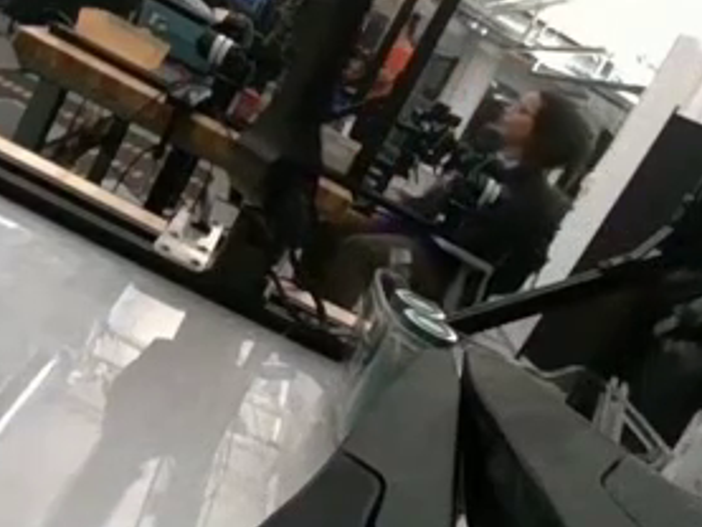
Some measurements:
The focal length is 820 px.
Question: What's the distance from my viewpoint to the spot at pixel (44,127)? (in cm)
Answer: The camera is 190.7 cm from the spot at pixel (44,127).

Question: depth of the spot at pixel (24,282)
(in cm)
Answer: Approximately 61.7 cm.

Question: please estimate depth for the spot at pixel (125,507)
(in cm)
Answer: Roughly 43.3 cm.

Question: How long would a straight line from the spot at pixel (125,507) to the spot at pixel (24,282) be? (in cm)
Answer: Somewhere around 24.9 cm.

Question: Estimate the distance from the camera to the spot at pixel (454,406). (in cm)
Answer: Its depth is about 8.5 cm.

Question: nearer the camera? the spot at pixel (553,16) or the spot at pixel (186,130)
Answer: The spot at pixel (186,130) is nearer the lens.

